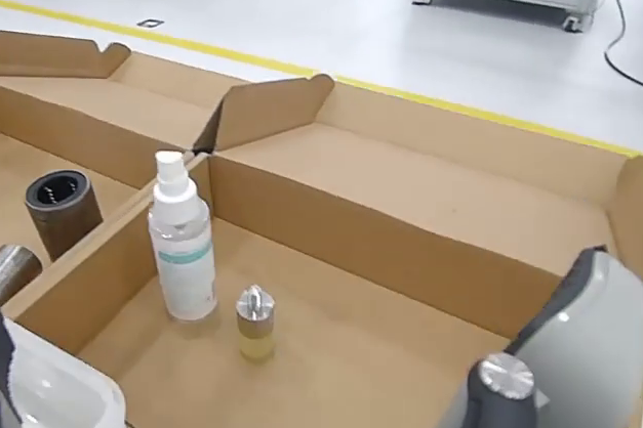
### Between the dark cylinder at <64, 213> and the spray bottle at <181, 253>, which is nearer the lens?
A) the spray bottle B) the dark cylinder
A)

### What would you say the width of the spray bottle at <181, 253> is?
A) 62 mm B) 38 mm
B)

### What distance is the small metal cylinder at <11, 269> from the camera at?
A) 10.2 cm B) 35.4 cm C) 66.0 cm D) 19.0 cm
B)

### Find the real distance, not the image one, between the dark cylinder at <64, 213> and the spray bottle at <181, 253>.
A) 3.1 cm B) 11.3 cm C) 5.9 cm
B)

